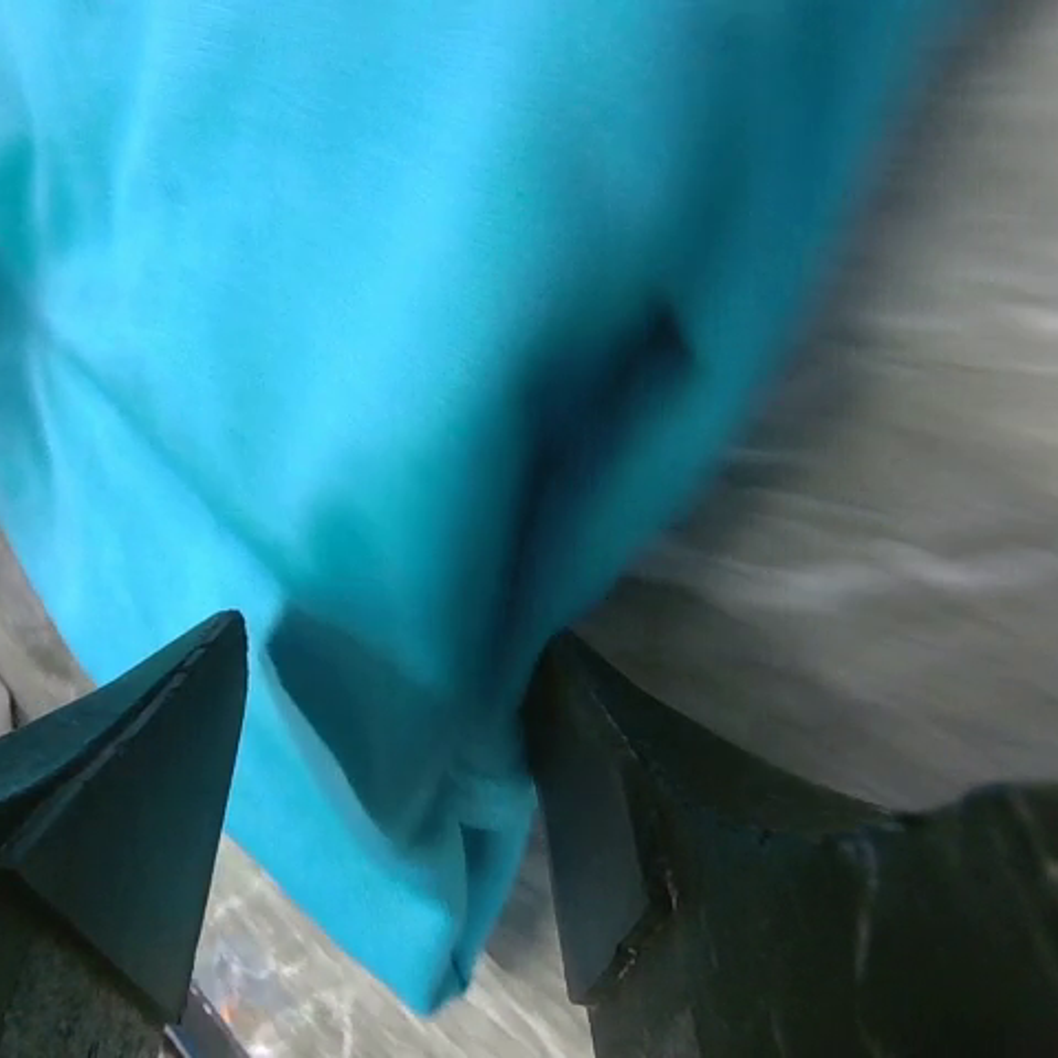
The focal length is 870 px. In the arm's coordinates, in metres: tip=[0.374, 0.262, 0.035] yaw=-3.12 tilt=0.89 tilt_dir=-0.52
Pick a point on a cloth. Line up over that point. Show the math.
Cloth: at (344, 320)
Where the gripper would land: (383, 632)
Offset right in the picture ≈ 0.004 m
Offset up in the picture ≈ 0.056 m
Picture right, in the arm's axes = (cos(yaw), sin(yaw)) = (cos(-3.12), sin(-3.12)) = (-1.000, -0.022)
Picture up, in the arm's axes = (-sin(yaw), cos(yaw)) = (0.022, -1.000)
Move = offset right × picture right + offset up × picture up = 0.004 × (-1.000, -0.022) + 0.056 × (0.022, -1.000) = (-0.003, -0.056) m
Goal = tip + move = (0.374, 0.262) + (-0.003, -0.056) = (0.371, 0.206) m
Length of the move = √((-0.003)² + (-0.056)²) = 0.056 m
Lined up to begin with (within 0.02 m)? 0.056 ≥ 0.02, so no
